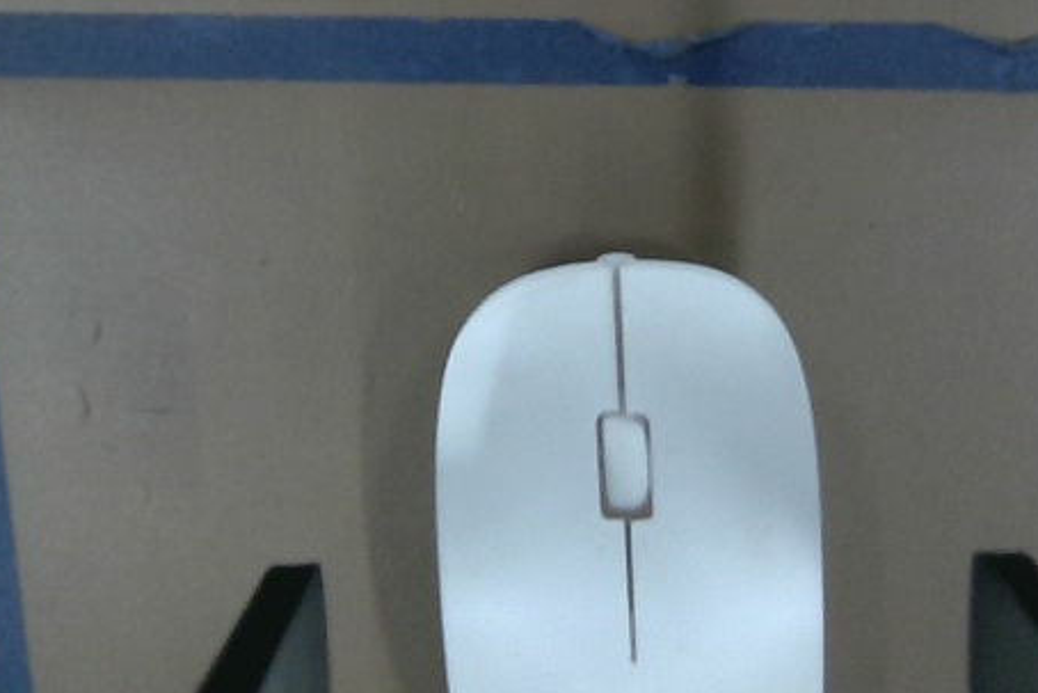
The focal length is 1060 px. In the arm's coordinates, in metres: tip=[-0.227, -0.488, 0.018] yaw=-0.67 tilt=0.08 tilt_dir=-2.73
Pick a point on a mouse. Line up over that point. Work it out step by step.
Mouse: pixel (627, 508)
Spot straight below the gripper: (640, 581)
Gap right in the image ~ -0.001 m
Gap up in the image ~ 0.013 m
Image right, in the arm's axes = (cos(yaw), sin(yaw)) = (cos(-0.67), sin(-0.67)) = (0.784, -0.621)
Image up, in the arm's axes = (-sin(yaw), cos(yaw)) = (0.621, 0.784)
Move = gap right * image right + gap up * image up = -0.001 * (0.784, -0.621) + 0.013 * (0.621, 0.784) = (0.007, 0.011) m
Target = tip + move = (-0.227, -0.488) + (0.007, 0.011) = (-0.220, -0.477) m
Distance to move = sqrt(0.007**2 + 0.011**2) = 0.013 m
Already lined up (within 0.02 m)? 0.013 < 0.02, so yes
